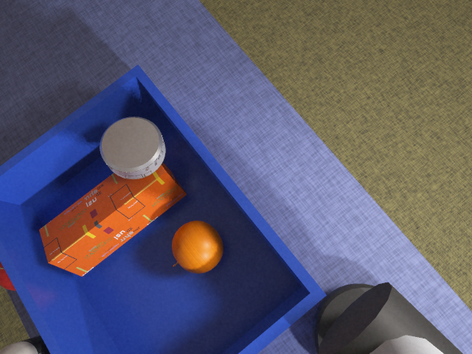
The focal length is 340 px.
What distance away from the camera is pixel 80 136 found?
0.52m

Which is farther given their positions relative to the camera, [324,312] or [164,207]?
[164,207]

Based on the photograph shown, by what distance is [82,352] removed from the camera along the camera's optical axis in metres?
0.44

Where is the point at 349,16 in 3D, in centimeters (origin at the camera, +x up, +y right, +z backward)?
(67.3, 47.8, -143.7)

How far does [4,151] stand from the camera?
0.62 metres

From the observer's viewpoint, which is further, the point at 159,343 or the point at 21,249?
the point at 159,343

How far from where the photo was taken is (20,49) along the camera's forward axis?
2.200 feet

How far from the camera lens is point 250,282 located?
1.699ft

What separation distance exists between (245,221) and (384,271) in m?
0.22

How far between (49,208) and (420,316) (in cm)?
55.9

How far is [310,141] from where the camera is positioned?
566 mm

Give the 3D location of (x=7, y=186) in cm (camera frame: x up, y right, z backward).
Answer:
(-1.5, -33.4, -50.1)

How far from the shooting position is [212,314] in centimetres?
51.2

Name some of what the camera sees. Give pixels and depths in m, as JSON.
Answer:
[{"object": "box", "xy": [108, 219], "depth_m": 0.478}]

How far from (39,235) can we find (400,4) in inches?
61.43

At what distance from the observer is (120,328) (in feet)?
1.71

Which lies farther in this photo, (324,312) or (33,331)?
(33,331)

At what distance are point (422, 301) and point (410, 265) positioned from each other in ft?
0.17
